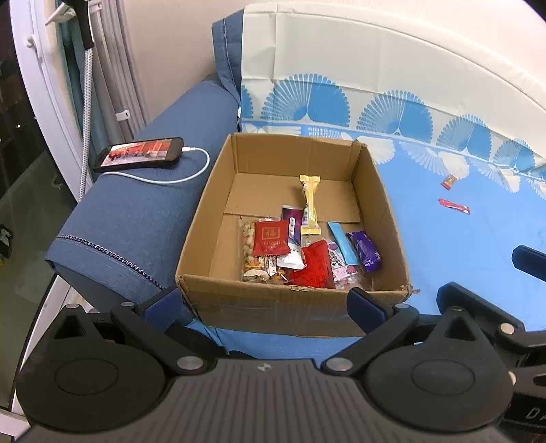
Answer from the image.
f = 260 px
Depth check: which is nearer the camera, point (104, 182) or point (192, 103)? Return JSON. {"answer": "point (104, 182)"}
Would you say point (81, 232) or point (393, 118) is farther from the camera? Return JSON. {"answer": "point (393, 118)"}
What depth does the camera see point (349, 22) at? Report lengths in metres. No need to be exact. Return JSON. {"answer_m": 0.51}
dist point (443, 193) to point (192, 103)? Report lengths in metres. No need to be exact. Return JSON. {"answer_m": 0.69}
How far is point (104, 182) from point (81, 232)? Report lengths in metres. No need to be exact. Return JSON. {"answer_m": 0.11}
